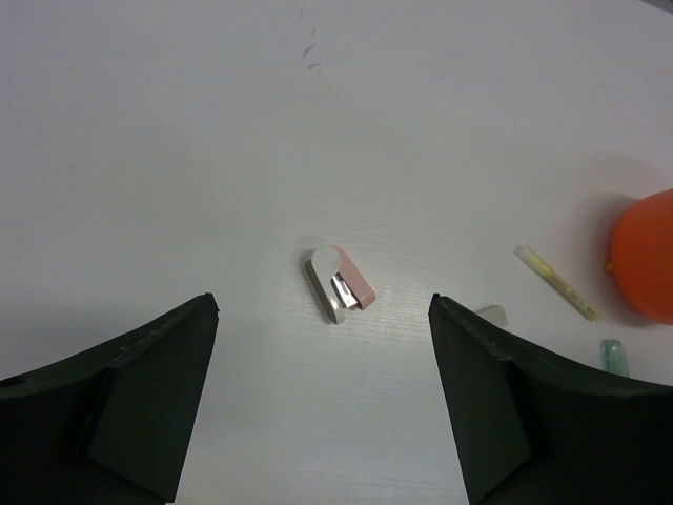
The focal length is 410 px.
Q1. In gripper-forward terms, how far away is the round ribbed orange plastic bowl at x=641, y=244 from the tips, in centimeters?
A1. 18.6

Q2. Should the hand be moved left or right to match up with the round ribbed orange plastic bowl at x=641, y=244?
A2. right

